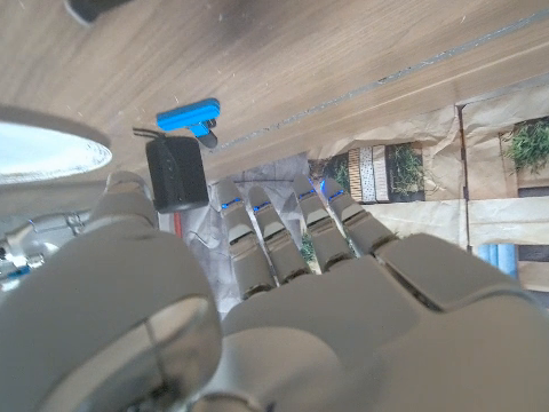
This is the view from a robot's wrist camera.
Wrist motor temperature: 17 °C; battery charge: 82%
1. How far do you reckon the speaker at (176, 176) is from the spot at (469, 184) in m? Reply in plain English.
In the real scene, the speaker at (176, 176) and the spot at (469, 184) are separated by 0.532m, point to point.
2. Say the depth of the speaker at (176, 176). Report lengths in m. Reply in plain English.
Looking through the camera, the speaker at (176, 176) is about 0.395m away.
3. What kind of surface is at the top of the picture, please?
A wood-grain surface
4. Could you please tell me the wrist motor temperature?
17 °C
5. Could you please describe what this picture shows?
A grey robotic hand reaches towards a wood-grain surface, with a bright blue-handled item and a small dark fabric-textured object near its fingers.
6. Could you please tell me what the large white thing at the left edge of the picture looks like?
It looks like a smooth white object with a rounded edge, only partly in view.
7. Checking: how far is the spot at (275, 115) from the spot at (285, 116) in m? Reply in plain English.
The real-world distance between the spot at (275, 115) and the spot at (285, 116) is approximately 0.021m.
